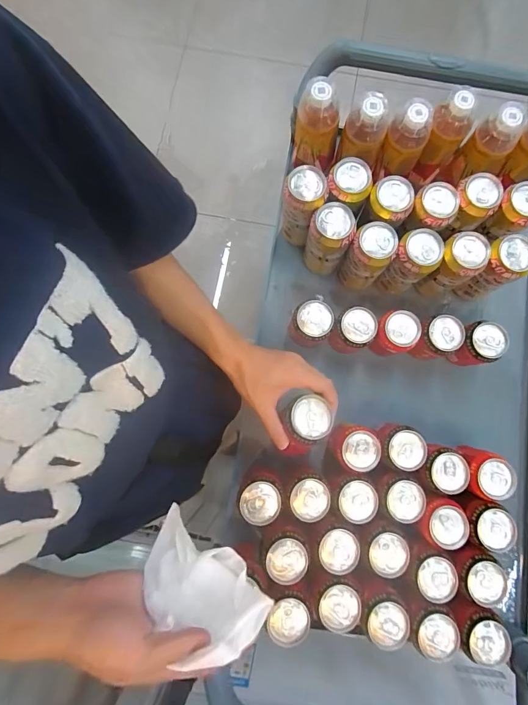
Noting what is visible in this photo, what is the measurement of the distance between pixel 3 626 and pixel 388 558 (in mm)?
420

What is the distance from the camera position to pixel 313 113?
0.517 m

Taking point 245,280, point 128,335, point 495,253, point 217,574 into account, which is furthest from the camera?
point 245,280

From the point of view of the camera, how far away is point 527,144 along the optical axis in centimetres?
50.4

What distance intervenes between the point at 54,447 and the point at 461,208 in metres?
0.554

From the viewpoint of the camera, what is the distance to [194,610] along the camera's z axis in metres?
0.396

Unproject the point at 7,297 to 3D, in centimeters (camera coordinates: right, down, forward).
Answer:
(-14.3, -3.5, 23.8)

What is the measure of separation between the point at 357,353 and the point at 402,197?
0.878ft

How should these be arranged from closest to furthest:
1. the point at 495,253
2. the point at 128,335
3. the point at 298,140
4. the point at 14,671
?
the point at 128,335, the point at 495,253, the point at 298,140, the point at 14,671

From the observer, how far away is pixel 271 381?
483 mm

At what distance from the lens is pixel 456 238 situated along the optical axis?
1.644ft

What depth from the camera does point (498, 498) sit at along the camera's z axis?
51.5 cm

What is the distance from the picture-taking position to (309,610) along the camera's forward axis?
52.8cm

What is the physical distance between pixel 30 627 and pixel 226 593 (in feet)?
0.532

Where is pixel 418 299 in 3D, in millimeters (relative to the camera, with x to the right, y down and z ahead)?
(282, -102, 650)

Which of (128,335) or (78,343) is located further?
(128,335)

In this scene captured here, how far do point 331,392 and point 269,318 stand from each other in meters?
0.234

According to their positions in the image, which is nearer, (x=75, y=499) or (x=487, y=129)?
(x=75, y=499)

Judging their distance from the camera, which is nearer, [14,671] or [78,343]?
[78,343]

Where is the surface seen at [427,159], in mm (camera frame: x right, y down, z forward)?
(281, -331, 590)

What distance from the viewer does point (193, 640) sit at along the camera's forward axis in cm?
36.8

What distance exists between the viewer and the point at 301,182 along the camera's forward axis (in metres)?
0.513

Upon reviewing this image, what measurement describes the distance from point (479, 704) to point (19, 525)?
2.741 feet
